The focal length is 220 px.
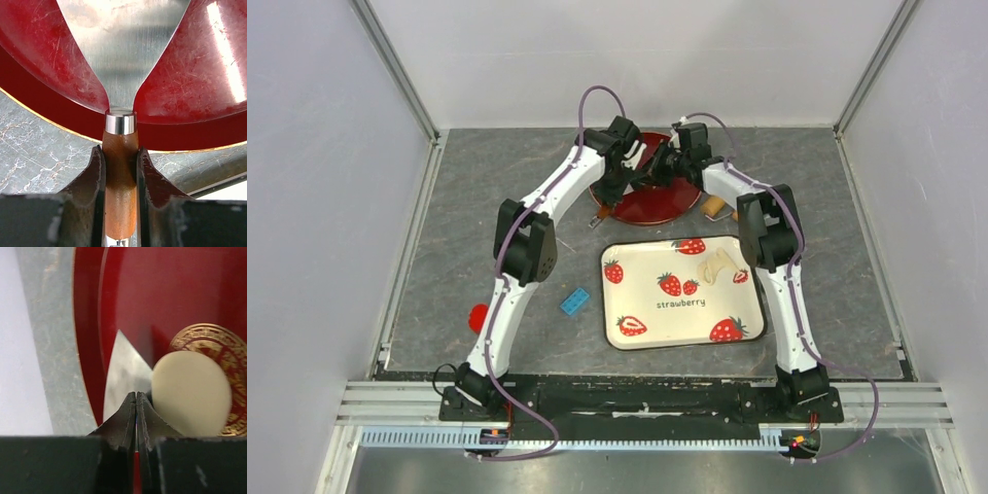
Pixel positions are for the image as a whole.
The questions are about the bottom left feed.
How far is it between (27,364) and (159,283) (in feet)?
2.018

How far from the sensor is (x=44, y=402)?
2.401 ft

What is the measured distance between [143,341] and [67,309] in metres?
0.184

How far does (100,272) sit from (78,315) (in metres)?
0.047

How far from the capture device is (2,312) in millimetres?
609

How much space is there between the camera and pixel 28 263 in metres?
0.460

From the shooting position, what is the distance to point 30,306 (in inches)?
21.09

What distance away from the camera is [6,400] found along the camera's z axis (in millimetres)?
679

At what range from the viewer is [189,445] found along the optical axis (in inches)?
1.28

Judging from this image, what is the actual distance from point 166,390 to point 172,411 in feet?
0.045

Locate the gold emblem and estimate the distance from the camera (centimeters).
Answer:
(243, 375), 10.9 centimeters

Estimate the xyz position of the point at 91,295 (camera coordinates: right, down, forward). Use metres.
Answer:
(-0.030, -0.073, 0.217)

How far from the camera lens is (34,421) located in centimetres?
73.9

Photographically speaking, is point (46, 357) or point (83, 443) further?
point (46, 357)

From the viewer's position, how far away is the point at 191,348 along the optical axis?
135 mm

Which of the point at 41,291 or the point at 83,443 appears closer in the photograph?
the point at 83,443

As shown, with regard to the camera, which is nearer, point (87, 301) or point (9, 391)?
point (87, 301)

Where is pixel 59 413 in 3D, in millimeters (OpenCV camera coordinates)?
(-154, 105, 555)
